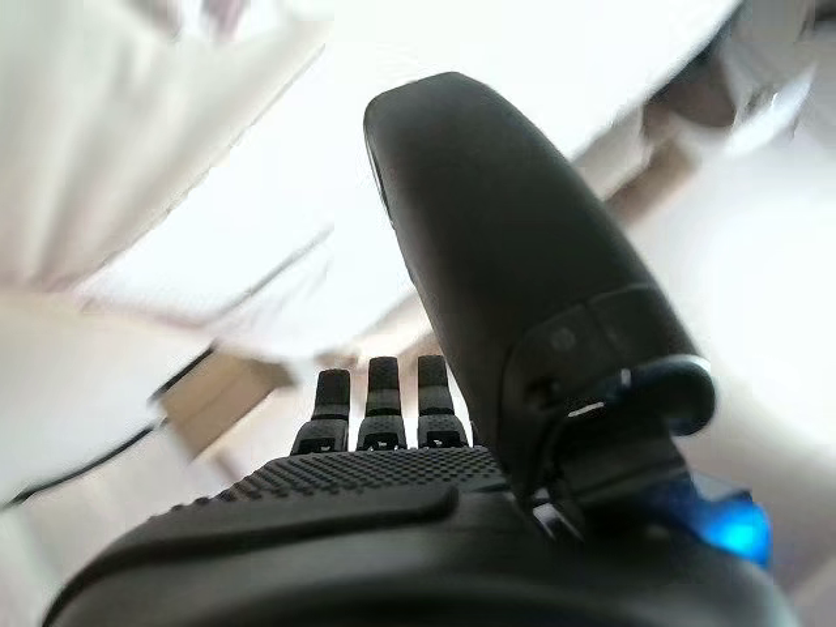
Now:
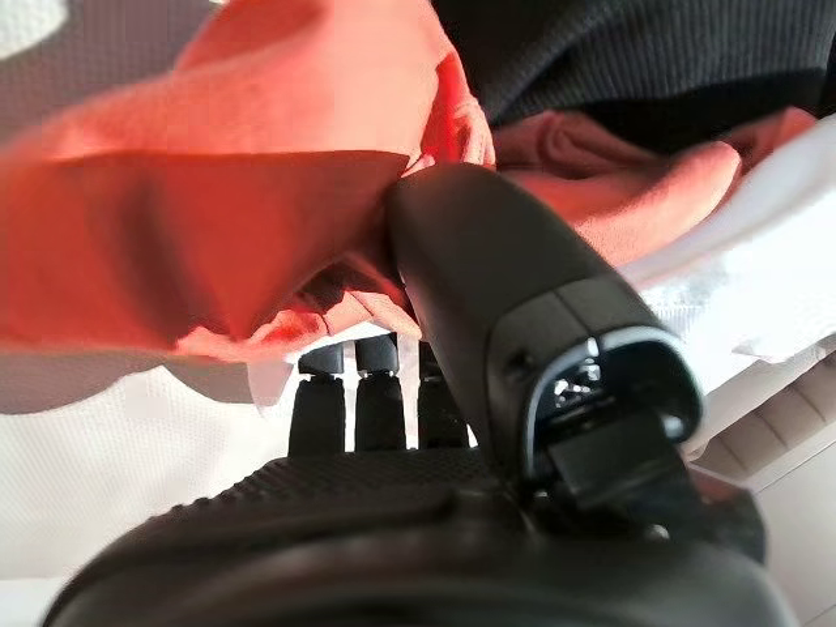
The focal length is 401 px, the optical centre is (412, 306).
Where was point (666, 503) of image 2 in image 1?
on the gripper
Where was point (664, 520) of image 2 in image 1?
on the gripper
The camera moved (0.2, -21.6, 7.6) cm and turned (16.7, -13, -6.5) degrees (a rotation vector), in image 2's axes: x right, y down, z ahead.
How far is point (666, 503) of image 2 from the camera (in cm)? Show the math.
In image 1: it moves with the camera, so can't triangulate
Depth ≈ 4.6 cm
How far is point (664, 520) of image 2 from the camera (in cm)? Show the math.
In image 1: it moves with the camera, so can't triangulate
Depth ≈ 4.6 cm
